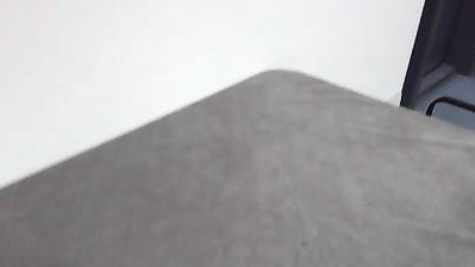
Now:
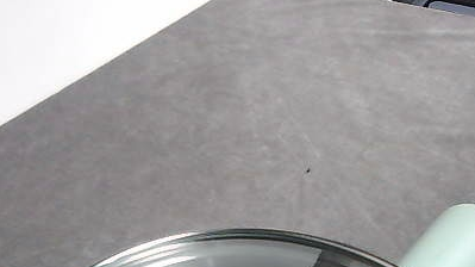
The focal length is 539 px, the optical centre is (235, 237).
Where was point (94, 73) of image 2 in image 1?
[130, 133]
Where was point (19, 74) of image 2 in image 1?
[68, 128]
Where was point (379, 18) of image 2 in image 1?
[382, 119]
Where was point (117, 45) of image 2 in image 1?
[153, 112]
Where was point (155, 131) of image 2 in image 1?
[177, 192]
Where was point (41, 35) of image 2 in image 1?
[92, 97]
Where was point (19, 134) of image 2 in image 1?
[60, 178]
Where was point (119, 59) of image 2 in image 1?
[153, 124]
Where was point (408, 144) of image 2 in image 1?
[392, 234]
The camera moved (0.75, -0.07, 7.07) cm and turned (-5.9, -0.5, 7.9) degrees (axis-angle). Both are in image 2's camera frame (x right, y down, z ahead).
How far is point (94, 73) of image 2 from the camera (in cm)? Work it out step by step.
In image 1: (130, 133)
Lens distortion: small
With the camera's turn undone = (130, 133) rotated by (5.9, 0.5, -7.9) degrees = (115, 90)
Parallax in x = 115 − 94 = 21 px
Pixels from centre = 115 − 235 = -120 px
Depth = (focal length × move right − pixels from centre × move ahead) ÷ parallax = (539 × 0.75 − (-120) × 7.07) ÷ 21 = (404.25 − (-848.4)) ÷ 21 = 1252.65 ÷ 21 = 59.7 cm
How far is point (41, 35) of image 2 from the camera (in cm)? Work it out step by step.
In image 1: (92, 97)
Lens distortion: small
With the camera's turn undone = (92, 97) rotated by (5.9, 0.5, -7.9) degrees = (70, 58)
Parallax in x = 70 − 41 = 29 px
Pixels from centre = 70 − 235 = -165 px
Depth = (focal length × move right − pixels from centre × move ahead) ÷ parallax = (539 × 0.75 − (-165) × 7.07) ÷ 29 = (404.25 − (-1166.55)) ÷ 29 = 1570.8 ÷ 29 = 54.2 cm
